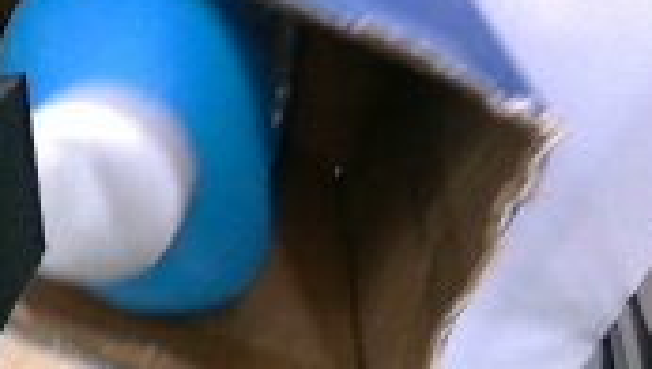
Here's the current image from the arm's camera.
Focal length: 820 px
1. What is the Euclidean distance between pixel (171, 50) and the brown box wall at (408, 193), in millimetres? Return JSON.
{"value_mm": 107}
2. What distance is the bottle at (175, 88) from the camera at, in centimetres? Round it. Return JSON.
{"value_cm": 15}
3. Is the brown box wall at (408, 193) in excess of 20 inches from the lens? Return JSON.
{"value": false}
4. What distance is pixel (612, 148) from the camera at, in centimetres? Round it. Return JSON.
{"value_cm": 35}
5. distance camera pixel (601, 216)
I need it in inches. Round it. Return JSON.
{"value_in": 14}
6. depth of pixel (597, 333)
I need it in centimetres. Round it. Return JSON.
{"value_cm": 39}
